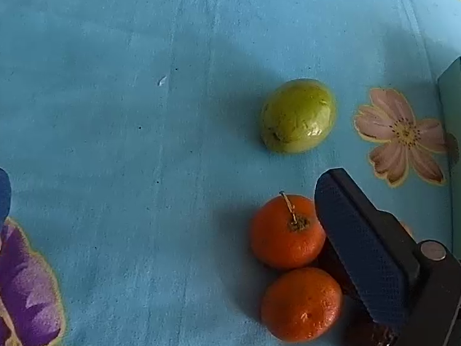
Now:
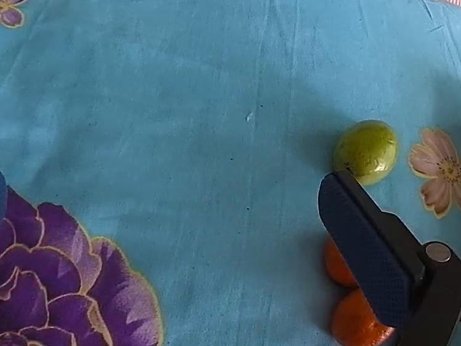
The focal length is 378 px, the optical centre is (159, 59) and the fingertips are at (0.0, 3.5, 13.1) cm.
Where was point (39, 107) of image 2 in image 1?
out of view
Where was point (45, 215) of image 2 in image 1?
out of view
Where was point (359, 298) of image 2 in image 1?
[294, 285]
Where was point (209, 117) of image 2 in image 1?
[117, 84]
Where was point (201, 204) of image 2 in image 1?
[106, 177]
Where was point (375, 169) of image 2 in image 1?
[306, 134]
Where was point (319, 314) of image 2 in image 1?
[245, 300]
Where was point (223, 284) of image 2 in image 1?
[129, 265]
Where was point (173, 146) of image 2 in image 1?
[76, 117]
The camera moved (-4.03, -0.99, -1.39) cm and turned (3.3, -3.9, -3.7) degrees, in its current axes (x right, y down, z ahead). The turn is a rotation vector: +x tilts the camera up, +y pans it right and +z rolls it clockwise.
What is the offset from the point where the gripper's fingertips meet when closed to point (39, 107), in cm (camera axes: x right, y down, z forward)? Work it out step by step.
Same point in image 1: out of view, so can't triangulate
Estimated depth ≈ 21.0 cm
Right of the camera ≈ -7.0 cm
Down from the camera ≈ 2.8 cm
Offset = (right, down, depth) − fingertips = (-7.0, 2.8, 21.0) − (0.0, 3.5, 13.1) = (-7.0, -0.7, 7.9) cm
Would closing now pinch that exact spot? no
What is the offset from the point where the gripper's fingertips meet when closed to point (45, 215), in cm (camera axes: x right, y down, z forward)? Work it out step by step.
Same point in image 1: out of view, so can't triangulate
Estimated depth ≈ 17.2 cm
Right of the camera ≈ -5.7 cm
Down from the camera ≈ 7.8 cm
Offset = (right, down, depth) − fingertips = (-5.7, 7.8, 17.2) − (0.0, 3.5, 13.1) = (-5.7, 4.3, 4.1) cm
Would closing now pinch that exact spot? no
